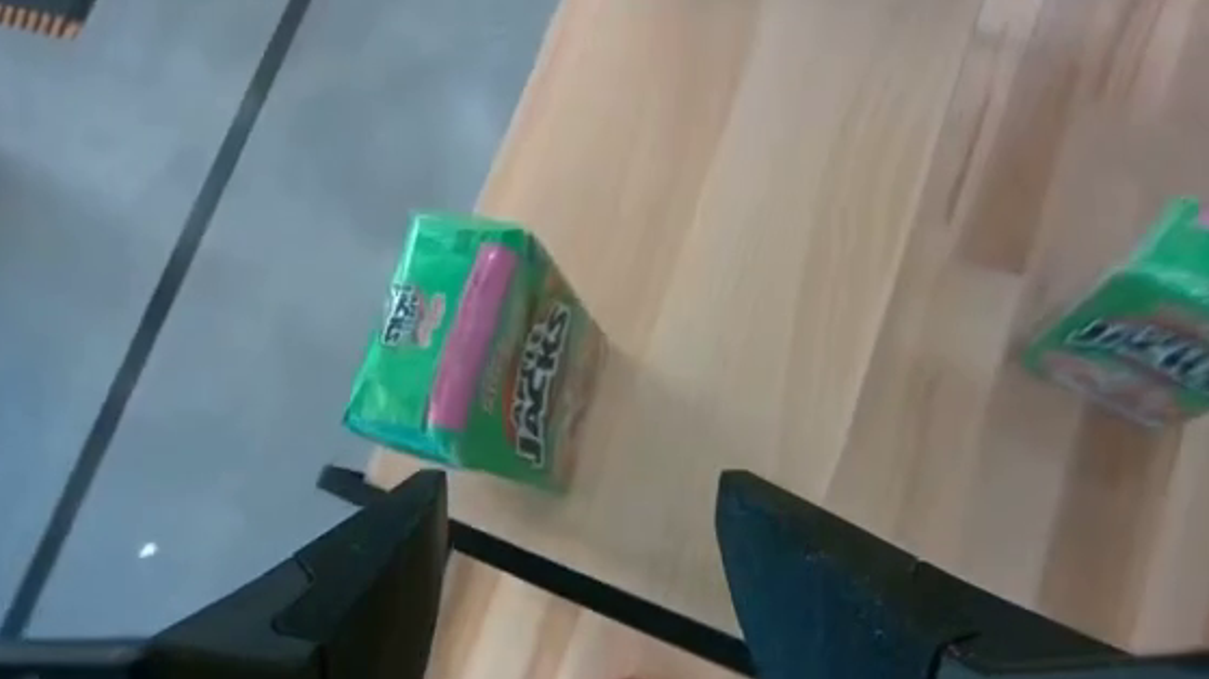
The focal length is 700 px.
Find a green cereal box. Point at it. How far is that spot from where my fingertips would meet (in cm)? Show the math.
Where the fingertips would meet: pixel (592, 504), depth ≈ 11.0 cm
Green cereal box: pixel (487, 342), depth ≈ 20.2 cm
Forward = object depth - fingertip depth = 20.2 - 11.0 = 9.2 cm
Right of the fingertips ≈ -2.2 cm
Down from the fingertips ≈ -3.0 cm
Straight-line distance = sqrt(forward^2 + right^2 + down^2) = sqrt(9.2^2 + (-2.2)^2 + (-3.0)^2) = 9.9 cm
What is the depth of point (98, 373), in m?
1.769
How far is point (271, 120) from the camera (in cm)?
179.2
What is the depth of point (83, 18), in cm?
214.1
